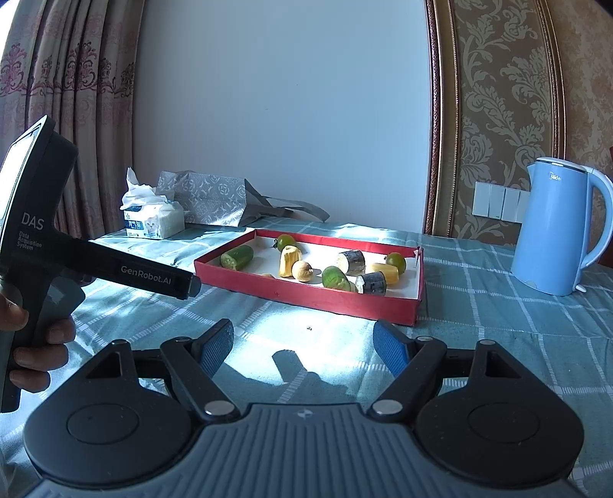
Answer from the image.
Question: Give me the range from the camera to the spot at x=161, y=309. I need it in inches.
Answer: It's 13.2 in away.

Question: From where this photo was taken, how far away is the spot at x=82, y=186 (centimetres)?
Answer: Around 85.5 cm.

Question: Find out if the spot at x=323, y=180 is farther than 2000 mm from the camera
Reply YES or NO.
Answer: NO

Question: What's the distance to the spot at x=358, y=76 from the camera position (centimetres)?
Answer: It's about 71.9 cm away.

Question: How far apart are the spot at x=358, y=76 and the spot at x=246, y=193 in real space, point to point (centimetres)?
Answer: Roughly 49.1 cm in a straight line.

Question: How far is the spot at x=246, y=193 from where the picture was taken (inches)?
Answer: That's 25.5 in.

